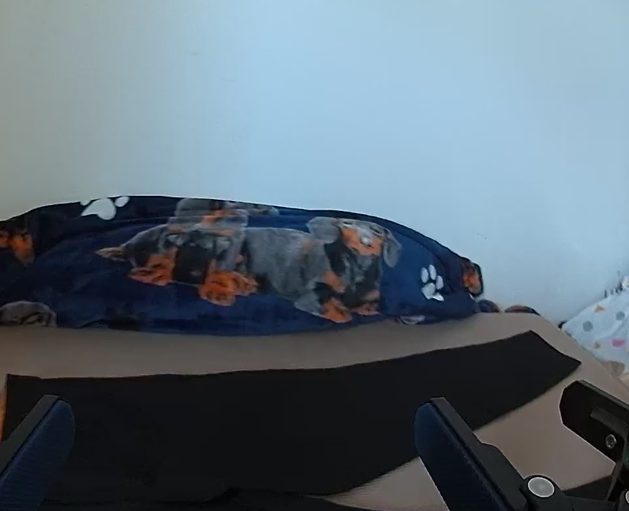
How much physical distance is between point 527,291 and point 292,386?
67.6 cm

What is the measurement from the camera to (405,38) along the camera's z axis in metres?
0.639

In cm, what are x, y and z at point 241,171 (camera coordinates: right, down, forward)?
(-12.0, -14.3, 66.4)

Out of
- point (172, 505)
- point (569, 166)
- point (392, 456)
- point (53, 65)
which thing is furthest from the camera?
point (569, 166)

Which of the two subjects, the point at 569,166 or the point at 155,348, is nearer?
the point at 155,348

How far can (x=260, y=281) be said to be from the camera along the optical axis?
55.5 cm

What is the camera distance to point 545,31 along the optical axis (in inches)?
26.65

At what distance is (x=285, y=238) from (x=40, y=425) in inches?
20.45

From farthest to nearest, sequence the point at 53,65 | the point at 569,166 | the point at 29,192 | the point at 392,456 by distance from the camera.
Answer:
the point at 569,166
the point at 29,192
the point at 53,65
the point at 392,456

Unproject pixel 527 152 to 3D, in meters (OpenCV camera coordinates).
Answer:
(0.462, -0.220, 0.759)

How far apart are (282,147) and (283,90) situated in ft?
0.323

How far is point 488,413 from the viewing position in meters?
0.456

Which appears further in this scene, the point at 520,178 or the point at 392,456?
the point at 520,178

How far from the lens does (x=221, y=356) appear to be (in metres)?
0.513

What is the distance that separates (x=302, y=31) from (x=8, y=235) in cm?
58.6

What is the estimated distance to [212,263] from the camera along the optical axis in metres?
0.551

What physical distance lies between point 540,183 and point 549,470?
0.627 metres

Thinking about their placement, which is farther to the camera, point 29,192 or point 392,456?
point 29,192

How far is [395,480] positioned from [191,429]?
0.214 meters

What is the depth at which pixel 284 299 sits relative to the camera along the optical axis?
1.843 feet

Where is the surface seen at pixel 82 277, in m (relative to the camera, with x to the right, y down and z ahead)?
(-0.326, 0.029, 0.502)

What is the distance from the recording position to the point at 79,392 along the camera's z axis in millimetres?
384

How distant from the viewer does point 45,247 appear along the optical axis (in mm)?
533
